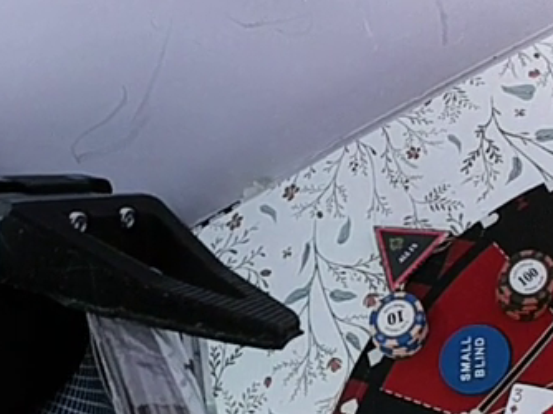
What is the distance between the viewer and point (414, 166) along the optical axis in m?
0.479

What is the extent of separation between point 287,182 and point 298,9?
0.546 ft

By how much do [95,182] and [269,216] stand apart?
0.354 meters

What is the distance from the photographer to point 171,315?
0.419 feet

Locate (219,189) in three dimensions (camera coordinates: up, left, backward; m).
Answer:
(0.020, 0.064, -0.633)

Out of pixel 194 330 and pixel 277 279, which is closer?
pixel 194 330

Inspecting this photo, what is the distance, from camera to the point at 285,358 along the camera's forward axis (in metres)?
0.430

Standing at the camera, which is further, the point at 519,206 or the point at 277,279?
the point at 277,279

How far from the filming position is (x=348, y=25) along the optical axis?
523 millimetres

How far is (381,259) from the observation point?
0.436m

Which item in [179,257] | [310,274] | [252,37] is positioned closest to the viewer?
[179,257]

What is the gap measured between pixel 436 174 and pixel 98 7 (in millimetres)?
326

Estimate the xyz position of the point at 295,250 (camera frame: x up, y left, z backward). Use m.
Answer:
(-0.038, -0.017, -0.491)

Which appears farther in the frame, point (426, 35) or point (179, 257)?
point (426, 35)

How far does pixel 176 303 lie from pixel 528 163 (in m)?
0.372

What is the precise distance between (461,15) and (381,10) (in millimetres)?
87

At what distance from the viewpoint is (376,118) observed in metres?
0.597

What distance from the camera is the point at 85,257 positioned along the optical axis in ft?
0.419

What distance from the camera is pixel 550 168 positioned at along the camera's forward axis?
0.406 metres

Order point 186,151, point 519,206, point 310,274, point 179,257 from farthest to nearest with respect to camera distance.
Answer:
point 186,151, point 310,274, point 519,206, point 179,257

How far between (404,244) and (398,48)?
0.735 feet

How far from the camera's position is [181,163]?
1.962 feet

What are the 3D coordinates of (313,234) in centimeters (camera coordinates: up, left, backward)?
(-2.4, -3.2, -49.1)
